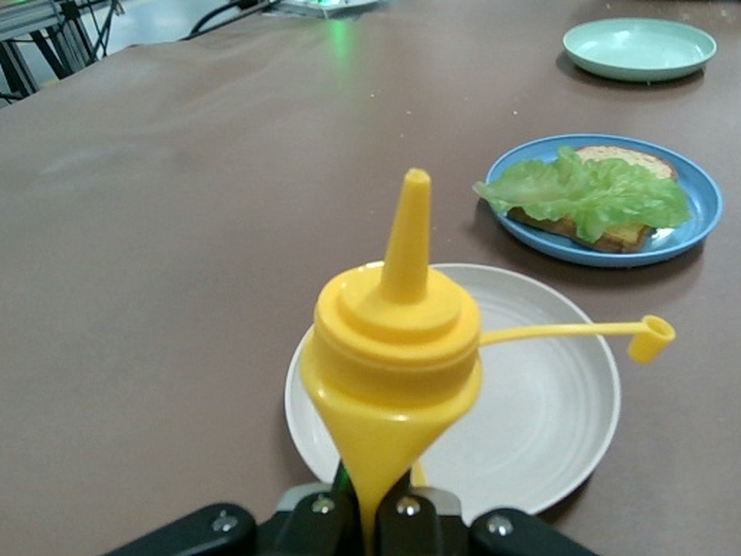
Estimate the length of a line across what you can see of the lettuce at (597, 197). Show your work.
Actual size ≈ 14.6 cm
Edges: (506, 169), (680, 223)
Apparent size = √((680 − 506)² + (223 − 169)²) = 182 px
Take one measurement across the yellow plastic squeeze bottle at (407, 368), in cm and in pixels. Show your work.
Actual size ≈ 4.3 cm
Edges: (317, 305), (466, 410)
Apparent size = √((466 − 317)² + (410 − 305)²) = 182 px
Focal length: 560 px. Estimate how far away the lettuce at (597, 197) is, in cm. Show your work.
Depth = focal length × actual size / apparent size = 560 × 14.6 / 182 = 44.9 cm
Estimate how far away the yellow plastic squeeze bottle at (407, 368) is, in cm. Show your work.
Depth = focal length × actual size / apparent size = 560 × 4.3 / 182 = 13.2 cm
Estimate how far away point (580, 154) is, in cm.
53.6
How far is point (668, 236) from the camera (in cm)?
44.8
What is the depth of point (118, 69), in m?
0.866
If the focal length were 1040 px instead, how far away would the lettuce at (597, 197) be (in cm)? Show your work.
Depth = focal length × actual size / apparent size = 1040 × 14.6 / 182 = 83.4 cm
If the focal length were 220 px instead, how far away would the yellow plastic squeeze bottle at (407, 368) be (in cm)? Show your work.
Depth = focal length × actual size / apparent size = 220 × 4.3 / 182 = 5.2 cm
